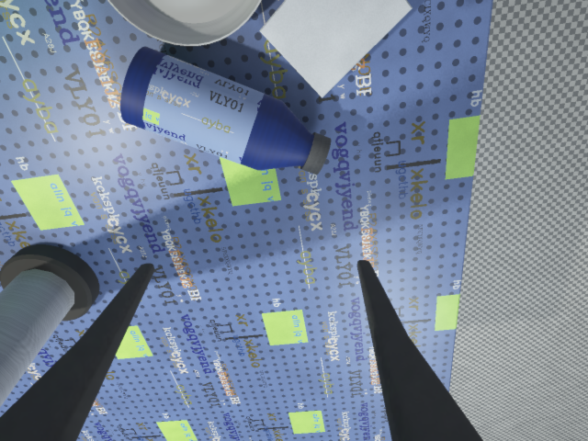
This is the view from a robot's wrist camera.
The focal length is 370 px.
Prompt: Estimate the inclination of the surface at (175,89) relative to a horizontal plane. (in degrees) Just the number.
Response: 33

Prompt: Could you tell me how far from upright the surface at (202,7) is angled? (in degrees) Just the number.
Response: 90

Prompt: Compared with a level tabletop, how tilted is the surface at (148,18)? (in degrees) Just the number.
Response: 51

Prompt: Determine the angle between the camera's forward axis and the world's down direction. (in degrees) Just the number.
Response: 31

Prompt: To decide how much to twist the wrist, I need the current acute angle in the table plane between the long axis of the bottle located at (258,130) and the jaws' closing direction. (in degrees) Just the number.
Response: 23

